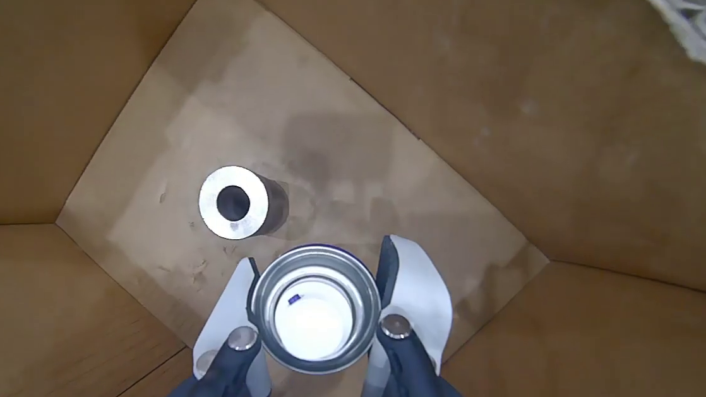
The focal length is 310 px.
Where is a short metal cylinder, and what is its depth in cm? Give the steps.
Location: (240, 209)
Endpoints: (243, 168), (243, 238)
Span in pixels = 238 - 168 = 70 px
Actual span ~ 3.7 cm
Distance from the camera = focal length * actual span / span in pixels = 310 * 3.7 / 70 = 16.4 cm
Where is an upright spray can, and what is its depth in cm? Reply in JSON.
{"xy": [313, 311], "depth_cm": 9.2}
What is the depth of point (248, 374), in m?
0.084
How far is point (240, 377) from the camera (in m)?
0.081
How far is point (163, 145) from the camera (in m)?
0.217
